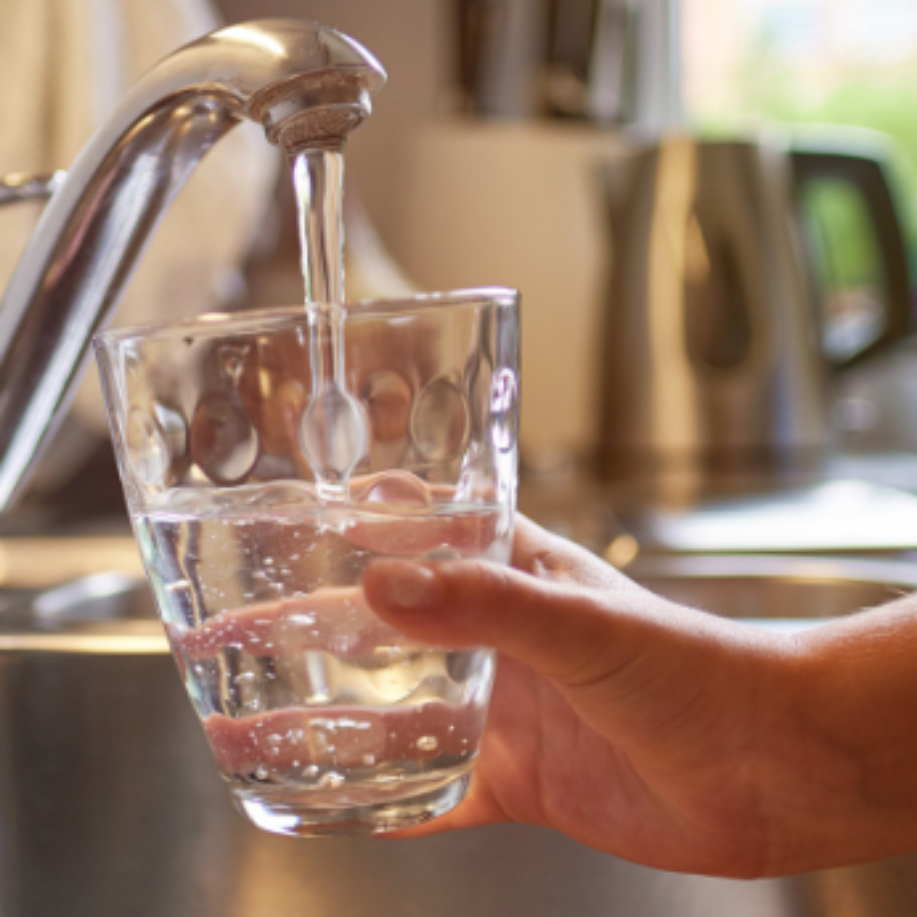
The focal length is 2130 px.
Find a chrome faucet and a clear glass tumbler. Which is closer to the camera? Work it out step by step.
Chrome faucet: pixel (27, 361), depth ~ 52.3 cm
Clear glass tumbler: pixel (319, 536), depth ~ 40.0 cm
Depths: 40.0 < 52.3
Closer to the camera: clear glass tumbler
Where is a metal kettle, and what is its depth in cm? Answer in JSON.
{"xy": [738, 303], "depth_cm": 118.4}
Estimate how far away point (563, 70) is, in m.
1.33
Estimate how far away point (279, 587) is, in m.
0.40
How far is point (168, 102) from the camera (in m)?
0.47
